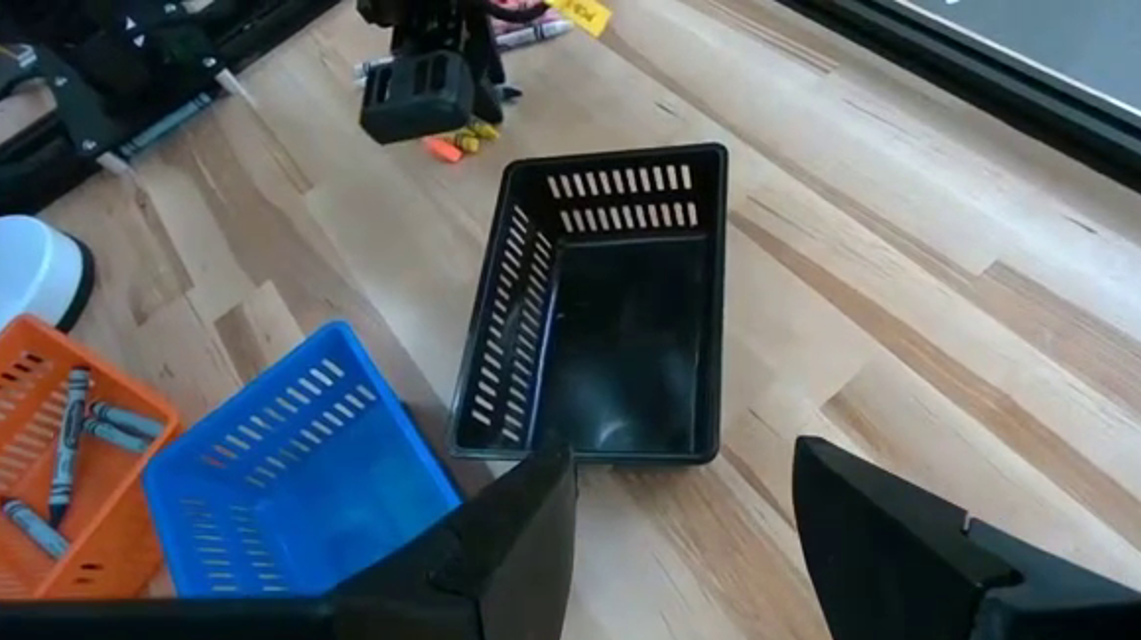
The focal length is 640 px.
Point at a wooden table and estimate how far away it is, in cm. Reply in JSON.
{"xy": [937, 318], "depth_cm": 29.7}
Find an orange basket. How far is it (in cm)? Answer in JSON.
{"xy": [79, 483], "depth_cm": 36.1}
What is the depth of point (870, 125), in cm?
35.4
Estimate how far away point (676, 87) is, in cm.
39.8
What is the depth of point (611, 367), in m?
0.322
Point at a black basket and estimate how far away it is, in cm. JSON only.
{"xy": [611, 296], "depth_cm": 34.0}
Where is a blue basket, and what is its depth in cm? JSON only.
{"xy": [288, 473], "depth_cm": 33.2}
